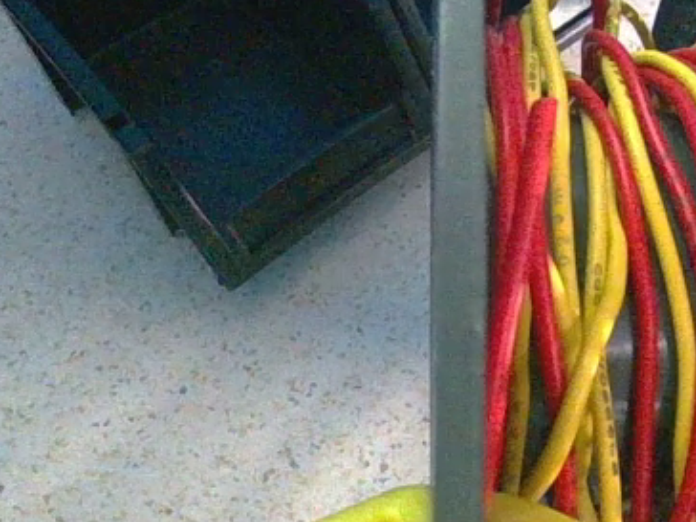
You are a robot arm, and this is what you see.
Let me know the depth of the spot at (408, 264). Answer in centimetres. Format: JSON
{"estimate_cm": 33.9}

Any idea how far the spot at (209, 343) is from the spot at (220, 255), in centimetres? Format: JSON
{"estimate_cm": 4.7}

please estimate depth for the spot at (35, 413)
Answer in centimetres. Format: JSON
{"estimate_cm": 32.2}

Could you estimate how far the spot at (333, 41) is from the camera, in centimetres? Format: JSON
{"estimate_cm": 34.5}

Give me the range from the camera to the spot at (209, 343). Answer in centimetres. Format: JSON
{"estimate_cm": 32.9}

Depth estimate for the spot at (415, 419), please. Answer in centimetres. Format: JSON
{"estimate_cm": 30.7}

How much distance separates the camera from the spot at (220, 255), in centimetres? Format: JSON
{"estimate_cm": 30.2}

